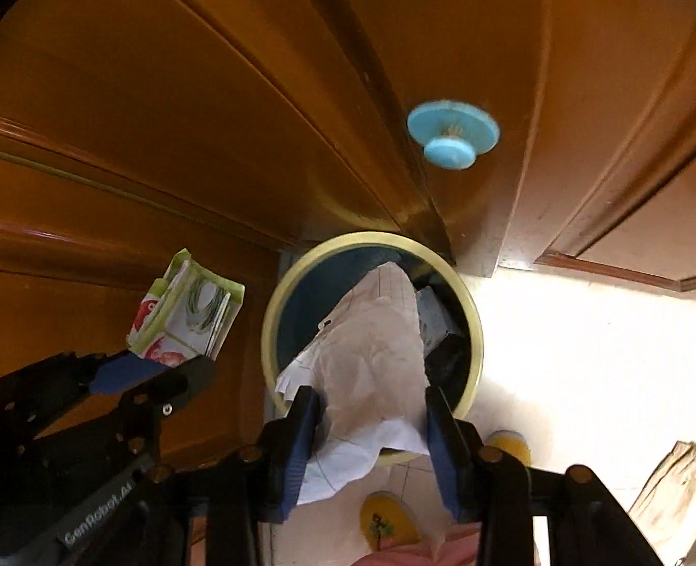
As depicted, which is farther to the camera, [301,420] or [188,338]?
[188,338]

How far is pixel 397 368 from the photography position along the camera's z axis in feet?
0.34

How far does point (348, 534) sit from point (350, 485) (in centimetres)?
13.7

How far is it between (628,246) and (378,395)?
29.0cm

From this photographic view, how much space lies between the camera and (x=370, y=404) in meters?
0.10

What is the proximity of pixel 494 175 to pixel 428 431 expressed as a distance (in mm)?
123

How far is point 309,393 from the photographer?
0.11 meters

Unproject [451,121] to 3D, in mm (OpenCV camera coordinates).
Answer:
(37, -60, 99)

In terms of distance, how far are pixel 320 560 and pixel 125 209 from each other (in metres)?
0.80

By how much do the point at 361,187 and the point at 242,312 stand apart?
34.8 cm

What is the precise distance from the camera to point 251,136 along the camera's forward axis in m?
0.16

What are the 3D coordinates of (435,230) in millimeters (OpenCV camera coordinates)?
(82, -50, 285)

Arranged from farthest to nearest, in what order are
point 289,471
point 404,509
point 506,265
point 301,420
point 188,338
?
point 404,509
point 506,265
point 188,338
point 301,420
point 289,471

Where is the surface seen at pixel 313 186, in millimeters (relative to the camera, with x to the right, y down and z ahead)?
(-26, -72, 227)

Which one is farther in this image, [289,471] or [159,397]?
[159,397]

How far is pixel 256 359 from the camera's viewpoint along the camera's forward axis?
0.53m

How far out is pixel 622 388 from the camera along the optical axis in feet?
1.19

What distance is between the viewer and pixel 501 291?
18.37 inches

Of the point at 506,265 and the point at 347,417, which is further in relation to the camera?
the point at 506,265

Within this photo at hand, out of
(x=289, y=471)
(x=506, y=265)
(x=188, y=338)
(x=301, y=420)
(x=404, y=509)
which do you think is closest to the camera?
(x=289, y=471)

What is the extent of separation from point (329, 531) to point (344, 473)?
0.65 m

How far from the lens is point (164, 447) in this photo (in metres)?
0.33

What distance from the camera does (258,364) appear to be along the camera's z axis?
533 mm
